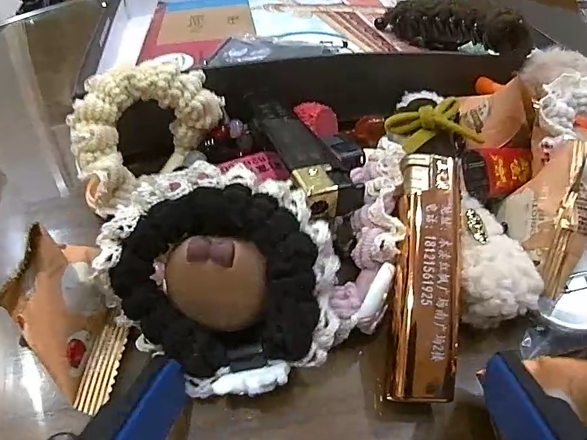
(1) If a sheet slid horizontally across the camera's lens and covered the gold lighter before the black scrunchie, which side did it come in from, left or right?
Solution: Right
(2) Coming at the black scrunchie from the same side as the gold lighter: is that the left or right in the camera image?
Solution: Right
